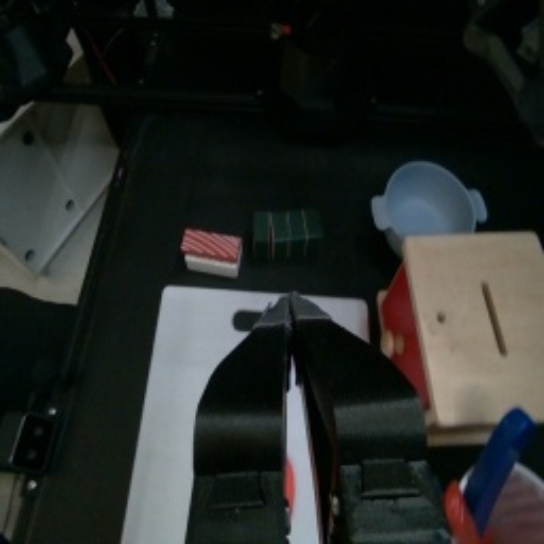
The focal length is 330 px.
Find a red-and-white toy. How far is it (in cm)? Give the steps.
Position in the image: (209, 249)
Opposite edges: (182, 248), (241, 258)
Size in the image = √((241 − 182)² + (258 − 248)²) = 60 px
True size ≈ 7.8 cm
Depth = focal length × true size ÷ size in the image = 330 × 7.8 ÷ 60 = 42.9 cm
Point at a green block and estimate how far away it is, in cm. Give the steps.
Position in the image: (287, 230)
Opposite edges: (252, 236), (322, 232)
Size in the image = √((322 − 252)² + (236 − 232)²) = 70 px
True size ≈ 9.3 cm
Depth = focal length × true size ÷ size in the image = 330 × 9.3 ÷ 70 = 43.8 cm
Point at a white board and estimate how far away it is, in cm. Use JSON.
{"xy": [173, 417], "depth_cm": 38.1}
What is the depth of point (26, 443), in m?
0.354
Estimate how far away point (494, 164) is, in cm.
51.8
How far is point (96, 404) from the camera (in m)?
0.387
